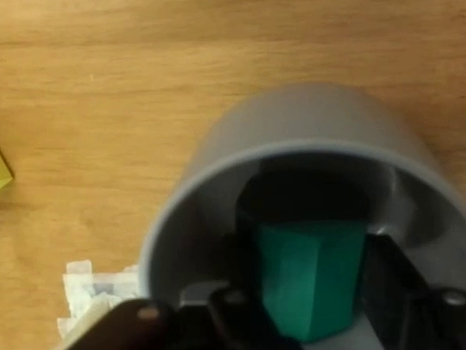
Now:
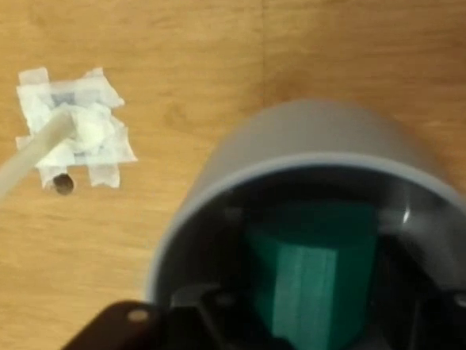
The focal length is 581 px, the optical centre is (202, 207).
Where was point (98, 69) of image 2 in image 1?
[136, 265]
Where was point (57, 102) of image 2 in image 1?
[97, 291]
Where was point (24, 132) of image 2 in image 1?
[65, 315]
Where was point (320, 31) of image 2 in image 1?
hidden
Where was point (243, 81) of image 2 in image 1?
hidden
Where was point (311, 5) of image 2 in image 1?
hidden
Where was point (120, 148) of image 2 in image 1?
hidden
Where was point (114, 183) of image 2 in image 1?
out of view
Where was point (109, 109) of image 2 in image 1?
hidden
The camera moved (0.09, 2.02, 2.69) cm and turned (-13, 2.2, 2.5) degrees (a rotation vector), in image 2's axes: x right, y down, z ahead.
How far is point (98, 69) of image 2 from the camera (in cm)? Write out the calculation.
Same point in image 1: (136, 265)
Lens distortion: small
Corrected for the turn = (136, 265) rotated by (13, -2.2, -2.5) degrees = (113, 136)
Shift in y = 136 - 69 = 67 px
Pixels from centre = 136 - 207 = -71 px
Depth = (focal length · move down - pixels from centre · move ahead) / shift = (581 · 2.02 - (-71) · 2.69) / 67 = (1173.62 - (-190.99)) / 67 = 1364.61 / 67 = 20.4 cm
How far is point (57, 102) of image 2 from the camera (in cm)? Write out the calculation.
Same point in image 1: (97, 291)
Lens distortion: small
Corrected for the turn = (97, 291) rotated by (13, -2.2, -2.5) degrees = (76, 164)
Shift in y = 164 - 102 = 62 px
Pixels from centre = 164 - 207 = -43 px
Depth = (focal length · move down - pixels from centre · move ahead) / shift = (581 · 2.02 - (-43) · 2.69) / 62 = (1173.62 - (-115.67)) / 62 = 1289.29 / 62 = 20.8 cm
